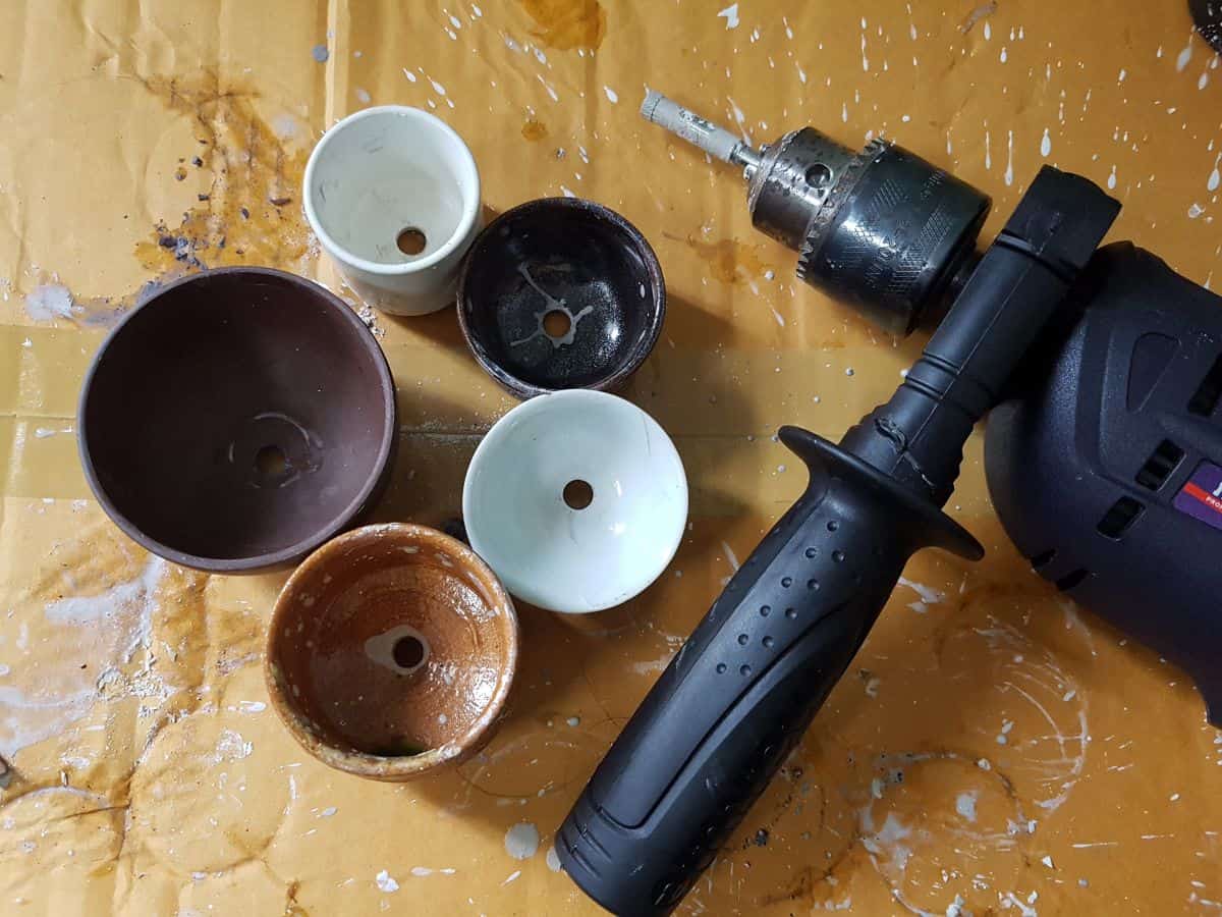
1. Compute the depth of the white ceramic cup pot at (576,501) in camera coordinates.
About 402 mm.
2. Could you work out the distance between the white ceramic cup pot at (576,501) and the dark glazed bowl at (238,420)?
About 99 mm.
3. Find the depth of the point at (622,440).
About 392 mm.
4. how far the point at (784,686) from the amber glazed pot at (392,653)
About 113 mm.
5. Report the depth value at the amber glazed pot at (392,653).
About 392 mm.
